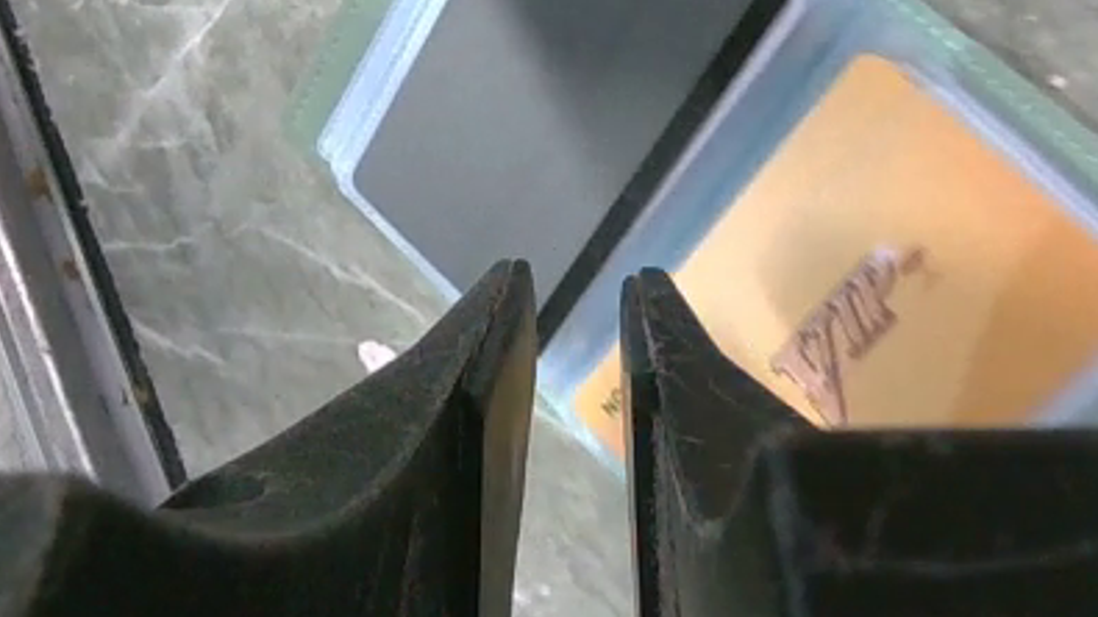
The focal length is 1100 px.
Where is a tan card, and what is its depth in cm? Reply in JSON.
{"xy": [890, 273], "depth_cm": 17.8}
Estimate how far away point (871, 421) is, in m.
0.181
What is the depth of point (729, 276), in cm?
19.3
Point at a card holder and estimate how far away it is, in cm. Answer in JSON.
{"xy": [607, 62], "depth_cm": 20.1}
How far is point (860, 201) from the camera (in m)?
0.180
